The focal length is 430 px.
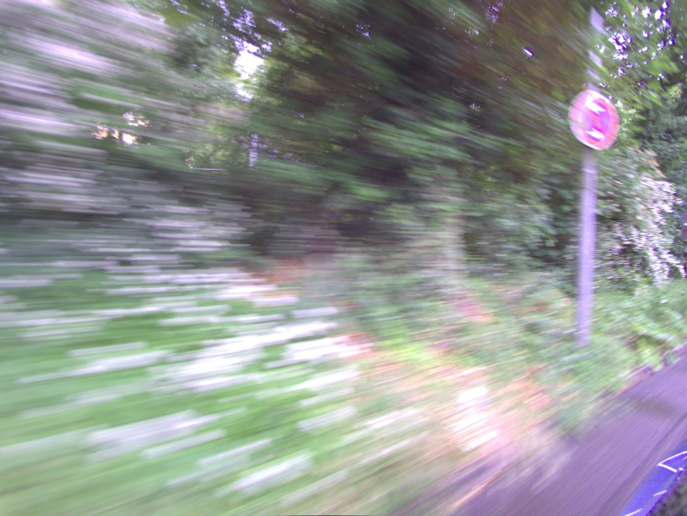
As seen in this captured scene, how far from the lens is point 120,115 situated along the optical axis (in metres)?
2.92

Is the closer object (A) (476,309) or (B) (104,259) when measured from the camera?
(B) (104,259)

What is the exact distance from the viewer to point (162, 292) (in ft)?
11.4

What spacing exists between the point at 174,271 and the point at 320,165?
1894 mm

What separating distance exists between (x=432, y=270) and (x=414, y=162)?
113 cm

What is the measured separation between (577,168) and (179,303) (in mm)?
8252

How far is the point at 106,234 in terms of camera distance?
3646mm

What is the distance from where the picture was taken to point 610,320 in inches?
290

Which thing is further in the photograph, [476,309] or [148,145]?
[476,309]

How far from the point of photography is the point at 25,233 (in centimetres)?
308

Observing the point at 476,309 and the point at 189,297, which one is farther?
the point at 476,309

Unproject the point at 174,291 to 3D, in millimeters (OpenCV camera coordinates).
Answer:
(-1464, 280, 3653)

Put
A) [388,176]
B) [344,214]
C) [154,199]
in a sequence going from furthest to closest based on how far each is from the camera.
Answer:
[344,214], [388,176], [154,199]

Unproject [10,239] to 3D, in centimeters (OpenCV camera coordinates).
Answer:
(-263, -14, 328)

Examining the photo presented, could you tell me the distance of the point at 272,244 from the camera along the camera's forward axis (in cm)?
526

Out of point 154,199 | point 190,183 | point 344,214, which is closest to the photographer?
point 154,199

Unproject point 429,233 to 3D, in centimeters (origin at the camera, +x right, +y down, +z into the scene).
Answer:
(94, -26, 471)

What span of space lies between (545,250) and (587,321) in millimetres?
3471

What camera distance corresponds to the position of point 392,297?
14.9ft

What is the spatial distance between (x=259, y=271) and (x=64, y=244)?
193cm

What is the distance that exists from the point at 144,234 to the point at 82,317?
86cm

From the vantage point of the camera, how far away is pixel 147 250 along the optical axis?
3.57 meters

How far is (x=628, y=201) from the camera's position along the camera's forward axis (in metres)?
10.1
